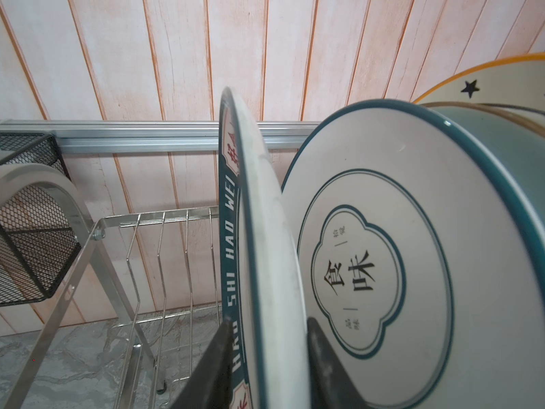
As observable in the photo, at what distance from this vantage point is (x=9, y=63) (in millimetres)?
254

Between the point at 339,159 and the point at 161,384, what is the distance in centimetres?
46.6

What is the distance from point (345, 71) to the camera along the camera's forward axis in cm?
34.8

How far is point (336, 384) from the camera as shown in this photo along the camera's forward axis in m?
0.062

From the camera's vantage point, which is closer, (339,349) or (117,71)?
(339,349)

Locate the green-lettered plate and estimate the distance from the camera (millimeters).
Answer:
[261,248], 70 millimeters

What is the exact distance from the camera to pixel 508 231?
0.248ft

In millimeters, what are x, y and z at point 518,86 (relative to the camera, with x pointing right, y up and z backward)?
(147, 66, -137)

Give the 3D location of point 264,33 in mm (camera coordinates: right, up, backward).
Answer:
(-11, 211, -299)

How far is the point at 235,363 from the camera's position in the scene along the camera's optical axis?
14.6cm

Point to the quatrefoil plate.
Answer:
(374, 269)

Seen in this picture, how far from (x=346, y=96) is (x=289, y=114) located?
0.098m

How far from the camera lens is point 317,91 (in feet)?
1.165

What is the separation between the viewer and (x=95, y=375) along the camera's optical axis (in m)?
0.407

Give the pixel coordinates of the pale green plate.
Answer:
(540, 212)

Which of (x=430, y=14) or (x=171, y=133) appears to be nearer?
(x=171, y=133)

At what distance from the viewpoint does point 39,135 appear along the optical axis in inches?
10.11

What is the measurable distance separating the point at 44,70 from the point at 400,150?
0.386 m

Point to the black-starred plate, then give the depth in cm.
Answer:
(523, 89), 13.5 cm

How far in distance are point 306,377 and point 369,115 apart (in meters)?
0.114

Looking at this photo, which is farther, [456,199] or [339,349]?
[339,349]
